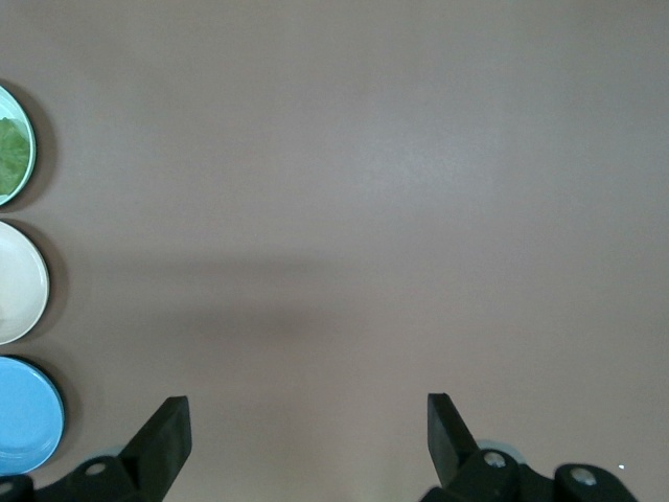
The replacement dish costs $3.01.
Where along the depth axis is the plates at pixel x=22, y=282, counting from the camera in cm?
60.6
Let me know whether the spot at pixel x=607, y=195 is farther from the camera than 100 centimetres. (yes/no)
No
the depth at the spot at pixel x=415, y=475 in cm?
65.8
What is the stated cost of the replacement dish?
$3.01
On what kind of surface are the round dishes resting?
A plain, greyish-beige surface
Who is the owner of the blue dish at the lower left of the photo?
The owner of the blue dish cannot be determined from the photo.
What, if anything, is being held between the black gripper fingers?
Nothing
